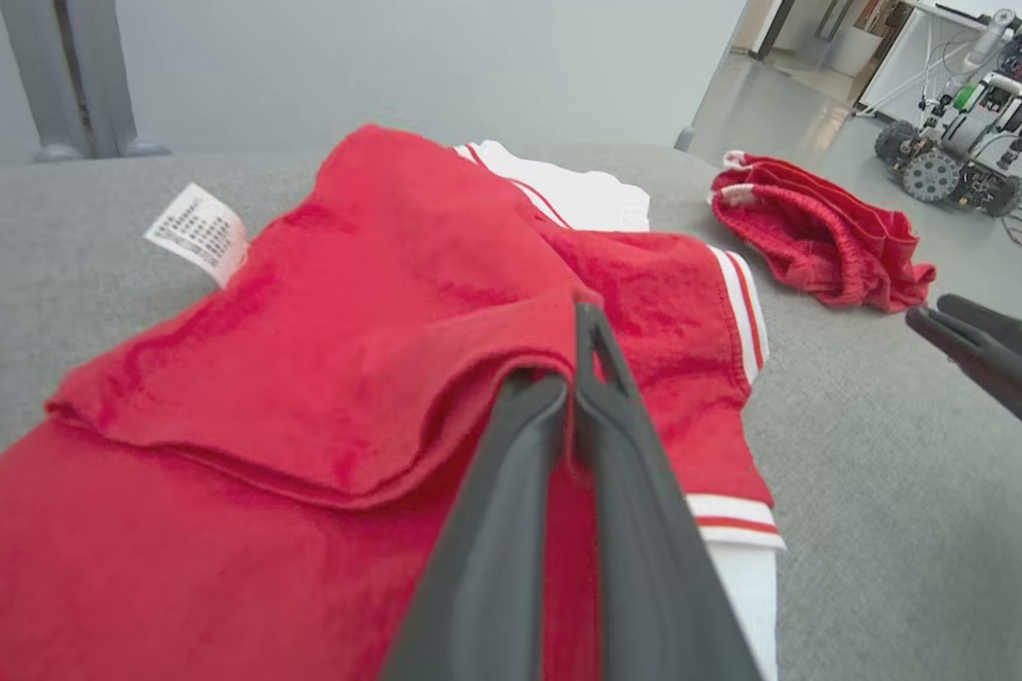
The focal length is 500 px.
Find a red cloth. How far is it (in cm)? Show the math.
Location: (835, 242)
Edges: (712, 192), (928, 287)
Apparent size = √((928 − 712)² + (287 − 192)²) = 236 px
Actual size ≈ 16.8 cm
Distance from the camera = focal length × actual size / apparent size = 500 × 16.8 / 236 = 35.6 cm
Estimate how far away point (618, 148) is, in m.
0.528
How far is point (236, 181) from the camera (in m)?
0.275
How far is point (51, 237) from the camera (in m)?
0.201
